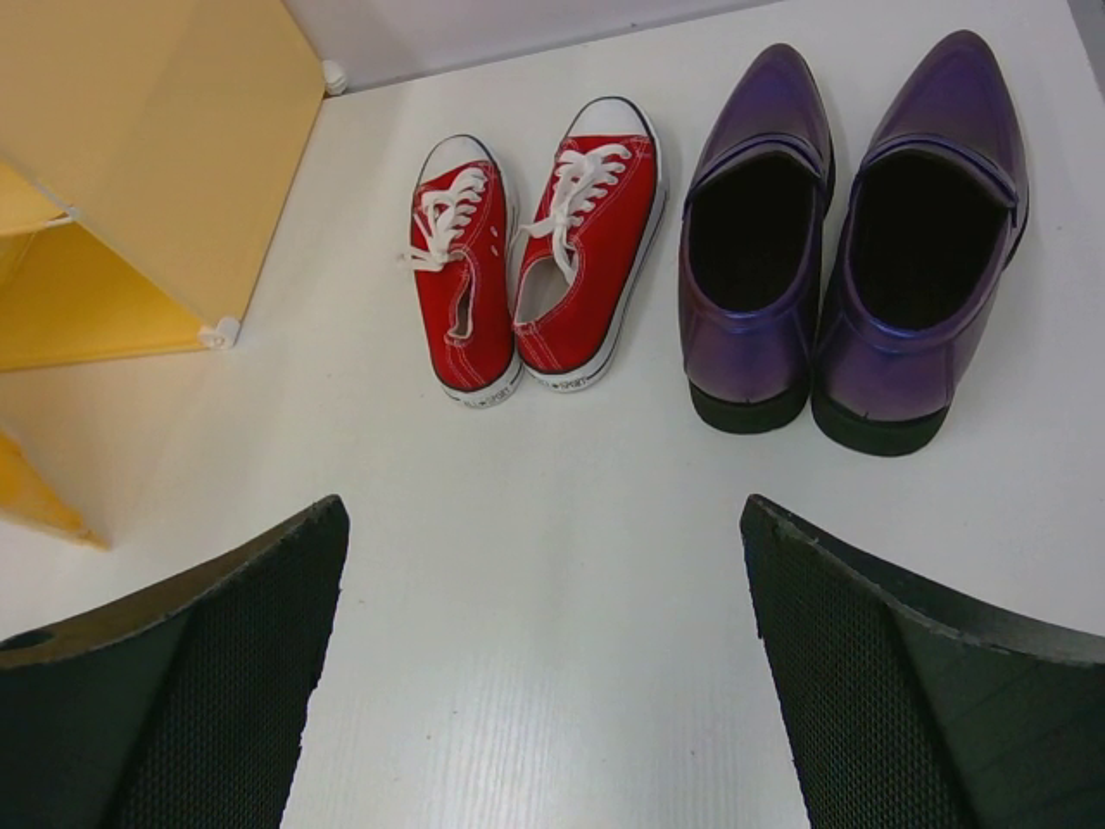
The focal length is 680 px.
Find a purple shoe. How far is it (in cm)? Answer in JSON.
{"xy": [938, 211], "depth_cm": 35.4}
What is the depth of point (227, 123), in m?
0.58
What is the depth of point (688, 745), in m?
0.35
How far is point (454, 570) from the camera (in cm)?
43.1
